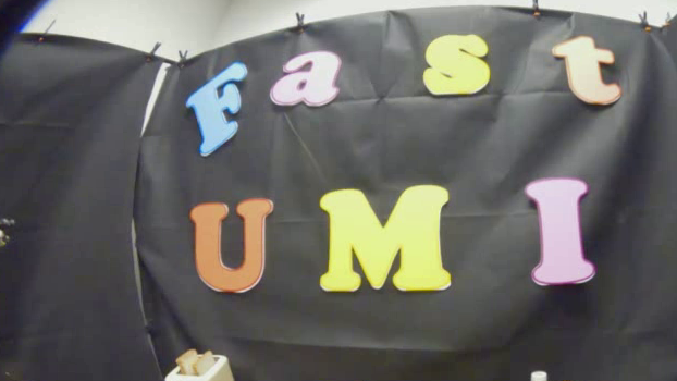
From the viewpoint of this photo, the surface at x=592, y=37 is 85.2 centimetres away.
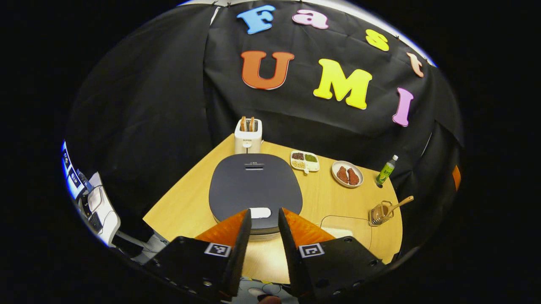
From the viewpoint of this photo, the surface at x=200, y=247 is 6.0 centimetres away.
